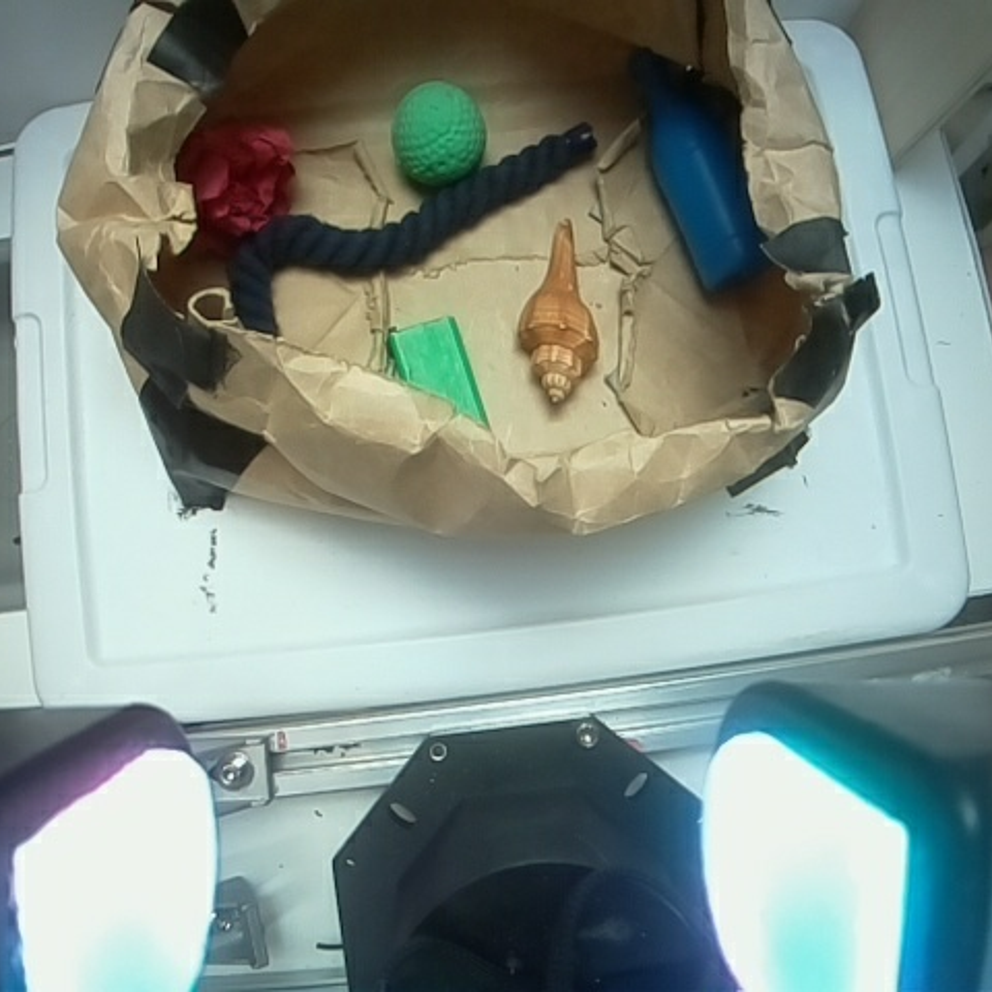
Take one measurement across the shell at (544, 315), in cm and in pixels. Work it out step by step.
Physical size ≈ 2.6 cm
Opposite edges: (519, 322), (588, 305)
Size in pixels = √((588 − 519)² + (322 − 305)²) = 71 px
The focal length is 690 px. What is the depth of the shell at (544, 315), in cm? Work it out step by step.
Distance from the camera = focal length × physical size ÷ size in pixels = 690 × 2.6 ÷ 71 = 25.3 cm
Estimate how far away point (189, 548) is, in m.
0.273
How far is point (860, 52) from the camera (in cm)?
27.3
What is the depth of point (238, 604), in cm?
27.0
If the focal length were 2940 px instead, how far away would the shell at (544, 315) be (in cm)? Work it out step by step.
Distance from the camera = focal length × physical size ÷ size in pixels = 2940 × 2.6 ÷ 71 = 107.7 cm
